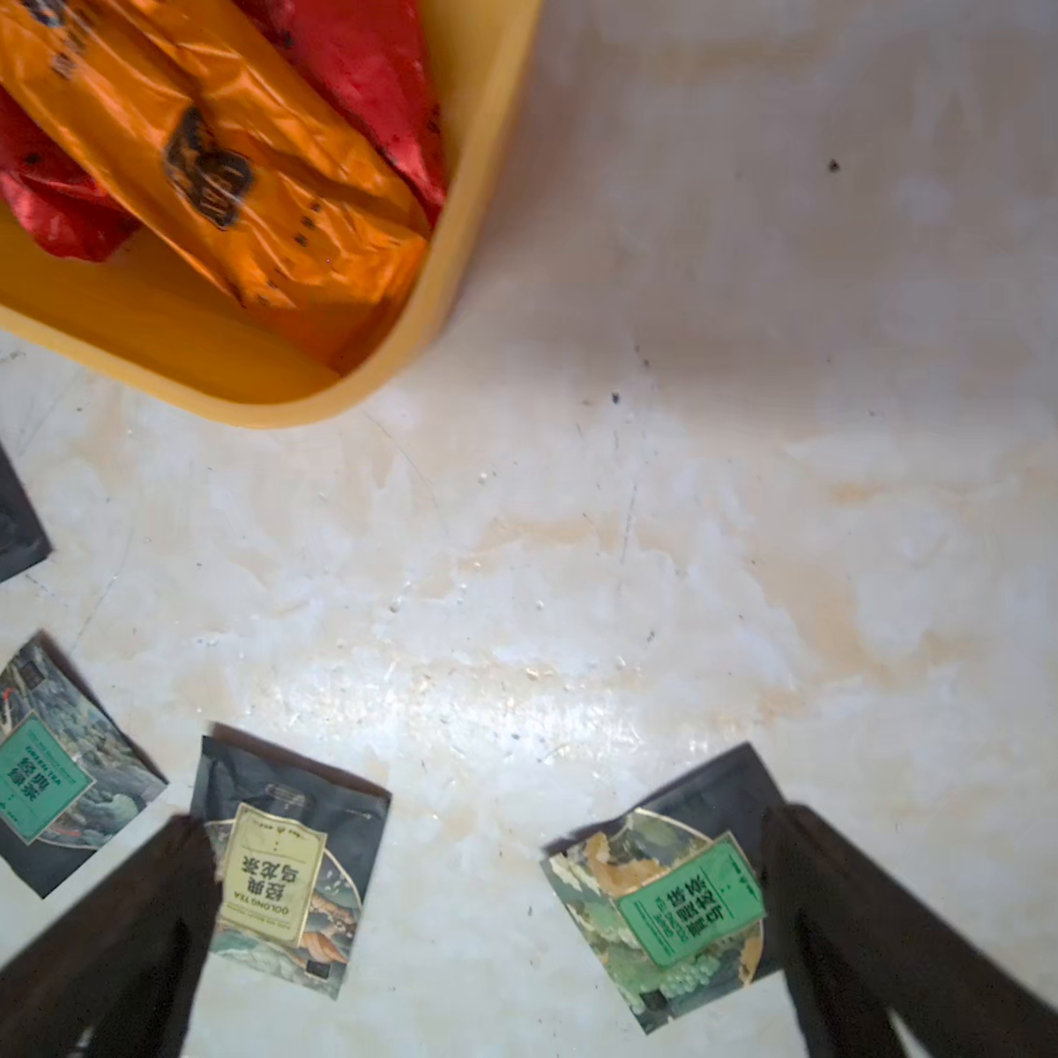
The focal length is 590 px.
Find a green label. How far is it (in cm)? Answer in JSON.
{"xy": [704, 901], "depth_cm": 22.1}
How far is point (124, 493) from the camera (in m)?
0.23
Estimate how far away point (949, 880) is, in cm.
20.9
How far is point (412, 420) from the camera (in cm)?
21.3
